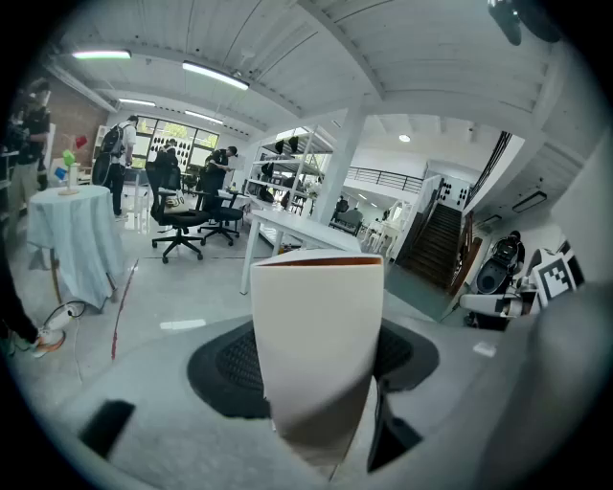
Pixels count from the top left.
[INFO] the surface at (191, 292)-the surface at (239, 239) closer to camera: the surface at (191, 292)
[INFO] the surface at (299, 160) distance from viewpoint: 184 cm
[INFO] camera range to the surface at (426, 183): 263 cm
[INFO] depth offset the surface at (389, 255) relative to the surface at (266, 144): 68 cm
